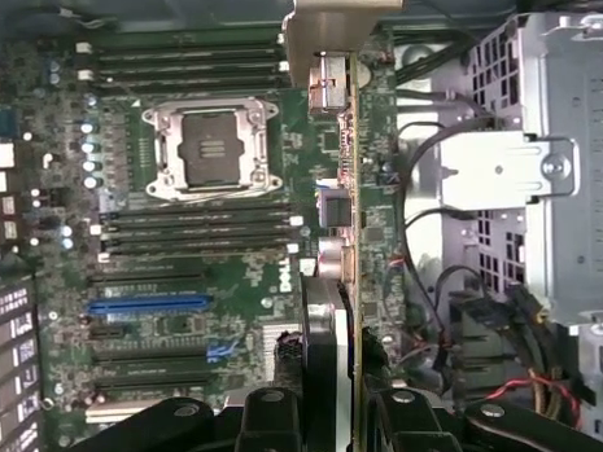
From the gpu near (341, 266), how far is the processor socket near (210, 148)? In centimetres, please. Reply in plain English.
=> The segment joining the gpu near (341, 266) and the processor socket near (210, 148) has a length of 26.3 cm.
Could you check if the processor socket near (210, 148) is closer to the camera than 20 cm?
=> No.
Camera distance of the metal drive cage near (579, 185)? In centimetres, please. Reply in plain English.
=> The range from the camera to the metal drive cage near (579, 185) is 32.0 cm.
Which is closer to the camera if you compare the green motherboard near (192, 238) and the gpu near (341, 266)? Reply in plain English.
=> Of the green motherboard near (192, 238) and the gpu near (341, 266), the camera is closer to the gpu.
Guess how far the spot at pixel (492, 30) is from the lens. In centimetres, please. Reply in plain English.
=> The distance from the camera to the spot at pixel (492, 30) is 38.1 cm.
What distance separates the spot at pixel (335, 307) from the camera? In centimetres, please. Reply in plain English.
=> The spot at pixel (335, 307) is at a depth of 13.4 cm.
